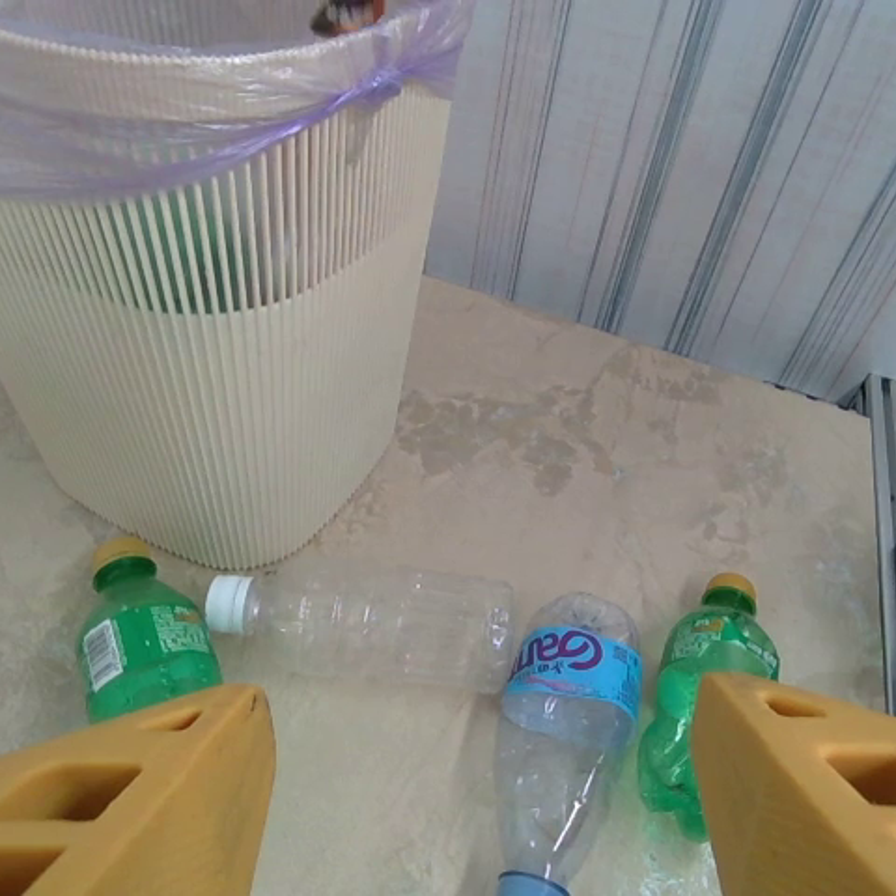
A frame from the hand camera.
Query: If this image were split down the middle into two tiles, which tile would hold the green bottle at (144, 648), left or right?
Result: Left
Query: Scanning the camera image from right to left, does the white cap at (226, 602) show up earlier than the gripper?
Result: No
